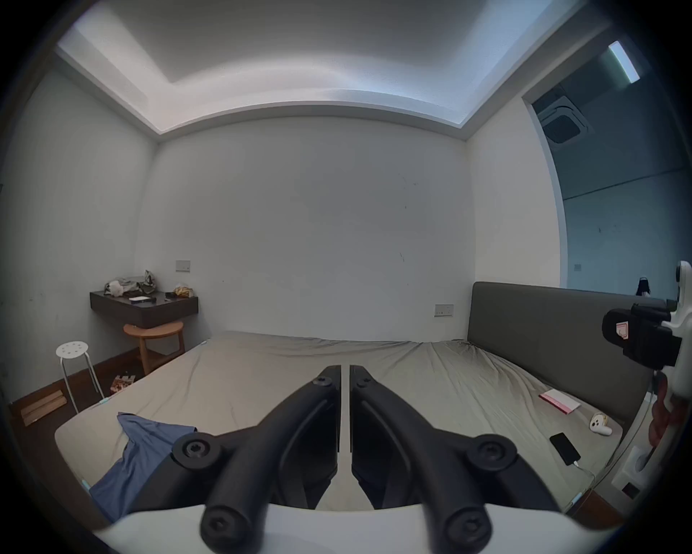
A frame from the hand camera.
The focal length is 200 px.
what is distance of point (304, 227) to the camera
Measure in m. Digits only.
1.44
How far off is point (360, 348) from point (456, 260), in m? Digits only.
1.02
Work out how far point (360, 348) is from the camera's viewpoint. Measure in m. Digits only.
1.32
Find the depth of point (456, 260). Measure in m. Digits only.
1.50
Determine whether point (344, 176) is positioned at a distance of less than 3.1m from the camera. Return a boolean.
True
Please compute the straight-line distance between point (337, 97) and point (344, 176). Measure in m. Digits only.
0.77
